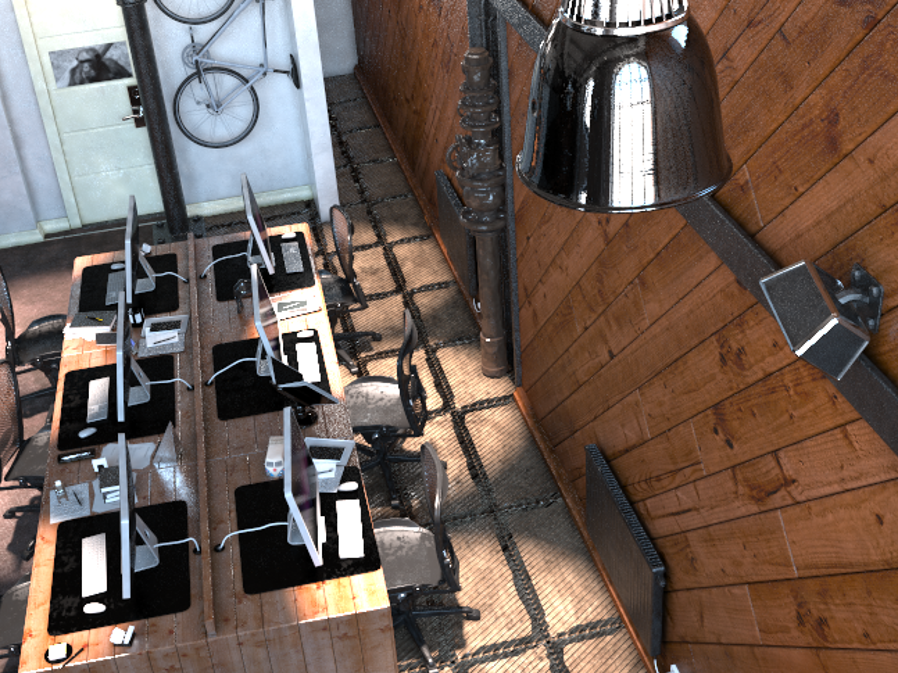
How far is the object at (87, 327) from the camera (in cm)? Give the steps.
Edges: (66, 324), (115, 329)
Physical size ≈ 33.2 cm
Apparent size = sqrt((115 - 66)^2 + (329 - 324)^2) = 49 px
Focal length ≈ 1230 px
Distance from the camera = focal length * physical size / apparent size = 1230 * 33.2 / 49 = 833.4 cm
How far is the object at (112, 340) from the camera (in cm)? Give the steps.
Edges: (95, 334), (139, 348)
Physical size ≈ 30.1 cm
Apparent size = sqrt((139 - 95)^2 + (348 - 334)^2) = 46 px
Distance from the camera = focal length * physical size / apparent size = 1230 * 30.1 / 46 = 804.8 cm
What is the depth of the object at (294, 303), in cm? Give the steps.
Edges: (271, 306), (322, 295)
Physical size ≈ 34.9 cm
Apparent size = sqrt((322 - 271)^2 + (306 - 295)^2) = 52 px
Distance from the camera = focal length * physical size / apparent size = 1230 * 34.9 / 52 = 825.5 cm
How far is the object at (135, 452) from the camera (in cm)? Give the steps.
Edges: (94, 460), (151, 459)
Physical size ≈ 32.9 cm
Apparent size = sqrt((151 - 94)^2 + (460 - 459)^2) = 57 px
Distance from the camera = focal length * physical size / apparent size = 1230 * 32.9 / 57 = 709.9 cm
